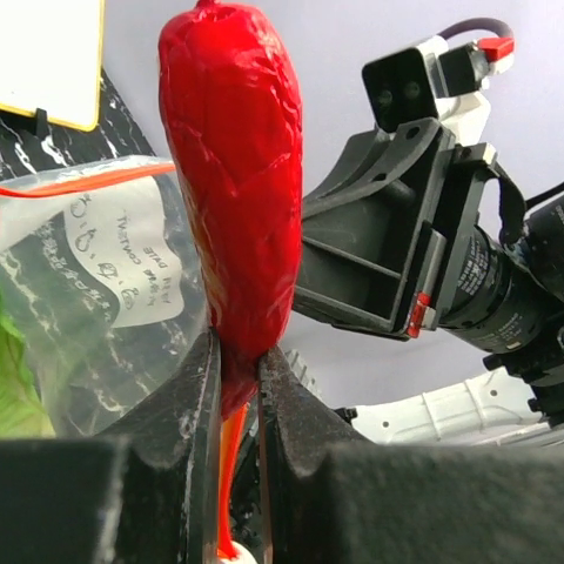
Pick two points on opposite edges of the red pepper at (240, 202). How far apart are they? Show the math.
True span ≈ 2.2 cm
Edge pixels: (188, 213), (301, 190)
Span in pixels = √((301 - 188)² + (213 - 190)²) = 115 px
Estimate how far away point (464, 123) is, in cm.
25.5
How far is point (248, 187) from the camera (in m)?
0.092
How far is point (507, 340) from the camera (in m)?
0.292
